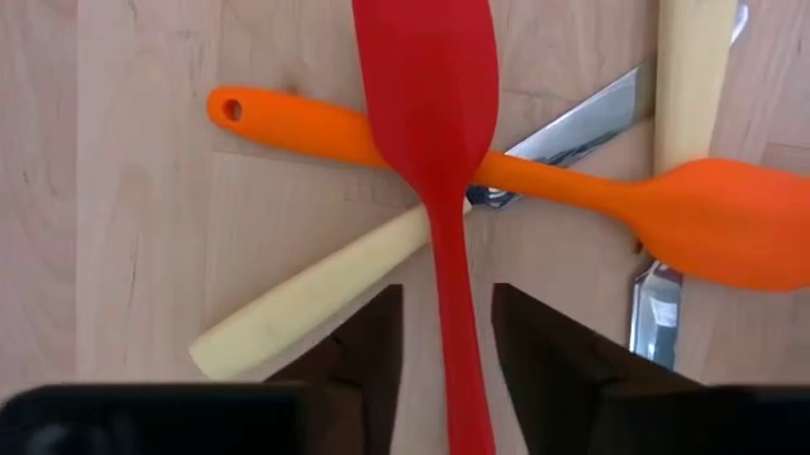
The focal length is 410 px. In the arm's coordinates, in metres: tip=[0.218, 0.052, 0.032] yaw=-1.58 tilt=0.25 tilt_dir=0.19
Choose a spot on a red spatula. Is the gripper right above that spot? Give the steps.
Red spatula: at (430, 101)
Spot straight below the gripper: (442, 280)
Offset right in the image ≈ -0.003 m
Offset up in the image ≈ 0.054 m
Image right, in the arm's axes = (cos(yaw), sin(yaw)) = (cos(-1.58), sin(-1.58)) = (-0.009, -1.000)
Image up, in the arm's axes = (-sin(yaw), cos(yaw)) = (1.000, -0.009)
Move = offset right × image right + offset up × image up = -0.003 × (-0.009, -1.000) + 0.054 × (1.000, -0.009) = (0.054, 0.003) m
Target = tip + move = (0.218, 0.052) + (0.054, 0.003) = (0.272, 0.055) m
Length of the move = √(0.054² + 0.003²) = 0.054 m
Lined up (within 0.02 m)? 0.054 ≥ 0.02, so no
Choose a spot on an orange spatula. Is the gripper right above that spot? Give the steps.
Orange spatula: at (709, 220)
Spot straight below the gripper: (442, 280)
Offset right in the image ≈ 0.087 m
Offset up in the image ≈ 0.019 m
Image right, in the arm's axes = (cos(yaw), sin(yaw)) = (cos(-1.58), sin(-1.58)) = (-0.009, -1.000)
Image up, in the arm's axes = (-sin(yaw), cos(yaw)) = (1.000, -0.009)
Move = offset right × image right + offset up × image up = 0.087 × (-0.009, -1.000) + 0.019 × (1.000, -0.009) = (0.018, -0.087) m
Target = tip + move = (0.218, 0.052) + (0.018, -0.087) = (0.236, -0.035) m
Length of the move = √(0.018² + (-0.087)²) = 0.089 m
Lined up (within 0.02 m)? 0.089 ≥ 0.02, so no
